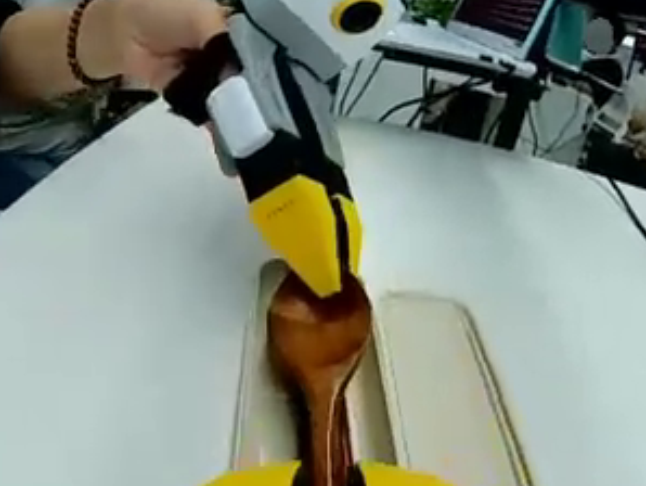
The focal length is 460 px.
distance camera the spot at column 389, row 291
approximately 25 centimetres
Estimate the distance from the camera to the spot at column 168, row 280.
approximately 23 centimetres
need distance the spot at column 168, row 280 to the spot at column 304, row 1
approximately 16 centimetres
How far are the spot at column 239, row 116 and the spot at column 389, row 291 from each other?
approximately 13 centimetres
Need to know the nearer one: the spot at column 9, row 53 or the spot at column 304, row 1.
the spot at column 304, row 1
